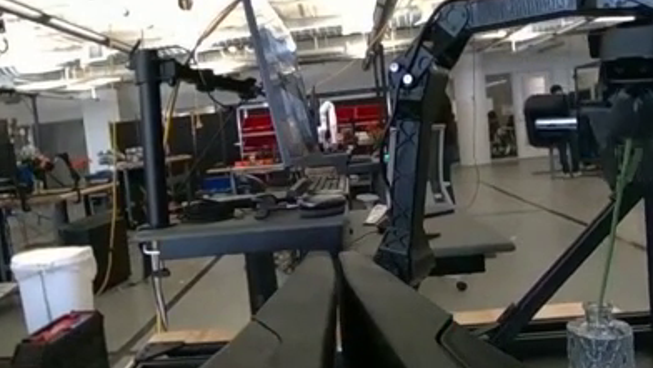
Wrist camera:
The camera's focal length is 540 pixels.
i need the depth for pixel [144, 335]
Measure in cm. 321.4 cm
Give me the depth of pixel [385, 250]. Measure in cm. 73.8 cm
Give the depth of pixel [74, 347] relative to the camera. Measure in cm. 232.2 cm
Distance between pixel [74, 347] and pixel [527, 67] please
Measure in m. 4.681 m
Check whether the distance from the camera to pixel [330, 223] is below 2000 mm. yes
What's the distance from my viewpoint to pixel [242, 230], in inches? 43.5 in
